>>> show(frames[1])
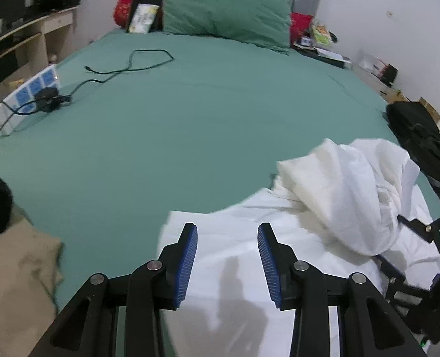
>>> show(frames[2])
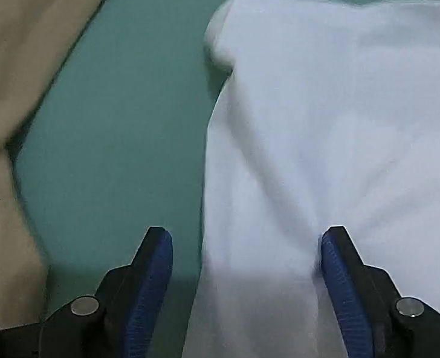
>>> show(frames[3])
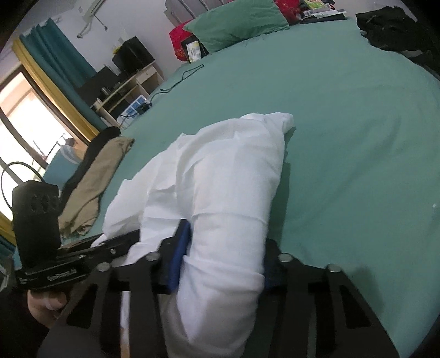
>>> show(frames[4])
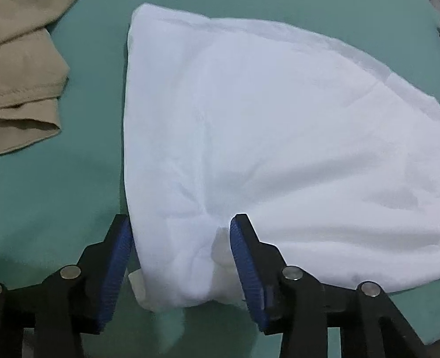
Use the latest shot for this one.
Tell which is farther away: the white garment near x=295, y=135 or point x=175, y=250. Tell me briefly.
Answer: The white garment near x=295, y=135 sits farther back.
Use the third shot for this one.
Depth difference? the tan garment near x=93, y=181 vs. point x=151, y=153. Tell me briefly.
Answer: It's 5.0 centimeters deeper.
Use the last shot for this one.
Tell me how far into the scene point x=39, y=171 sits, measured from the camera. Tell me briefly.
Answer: Its depth is about 11.5 centimeters.
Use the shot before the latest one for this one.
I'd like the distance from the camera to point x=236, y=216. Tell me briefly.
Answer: Close to 9.2 centimeters.
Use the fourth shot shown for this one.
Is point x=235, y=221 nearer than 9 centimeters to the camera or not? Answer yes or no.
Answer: no
